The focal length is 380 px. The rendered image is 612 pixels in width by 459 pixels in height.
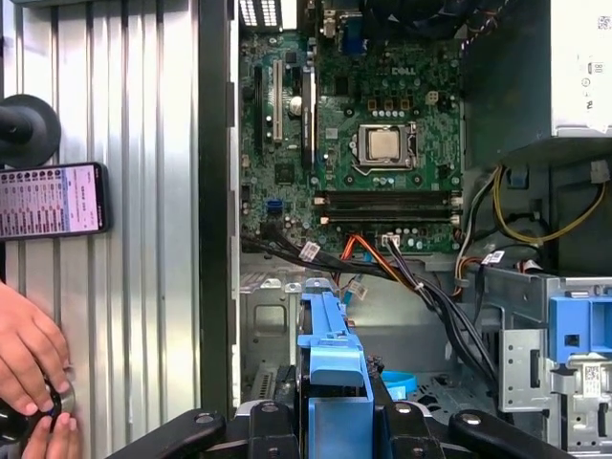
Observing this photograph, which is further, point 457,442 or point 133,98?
point 133,98

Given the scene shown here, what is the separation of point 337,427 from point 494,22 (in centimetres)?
39.5

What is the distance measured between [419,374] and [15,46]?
59.7 cm

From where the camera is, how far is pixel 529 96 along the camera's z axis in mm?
305

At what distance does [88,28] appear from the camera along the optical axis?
429 mm

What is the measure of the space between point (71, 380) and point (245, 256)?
0.811 ft

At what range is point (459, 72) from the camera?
42.1 centimetres

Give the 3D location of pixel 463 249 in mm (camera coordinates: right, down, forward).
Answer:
(170, 16, 409)

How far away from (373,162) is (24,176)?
0.387m

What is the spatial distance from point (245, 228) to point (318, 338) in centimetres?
26.8

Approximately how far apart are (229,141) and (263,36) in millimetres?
216

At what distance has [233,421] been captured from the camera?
0.111 meters

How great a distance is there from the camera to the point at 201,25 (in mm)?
259

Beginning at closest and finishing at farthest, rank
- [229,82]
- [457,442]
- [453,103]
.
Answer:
[457,442]
[229,82]
[453,103]

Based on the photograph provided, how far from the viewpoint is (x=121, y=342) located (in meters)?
0.430

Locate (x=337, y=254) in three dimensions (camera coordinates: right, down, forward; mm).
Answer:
(34, 23, 415)

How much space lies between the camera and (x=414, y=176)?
418 mm

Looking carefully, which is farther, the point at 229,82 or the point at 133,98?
the point at 133,98

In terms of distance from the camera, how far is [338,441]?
122mm

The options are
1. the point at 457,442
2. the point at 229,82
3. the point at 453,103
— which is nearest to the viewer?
the point at 457,442

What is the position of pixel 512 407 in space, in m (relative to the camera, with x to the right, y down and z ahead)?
(0.151, 0.128, 0.275)

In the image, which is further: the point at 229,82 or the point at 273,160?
the point at 273,160

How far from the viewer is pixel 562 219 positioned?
40.9 centimetres
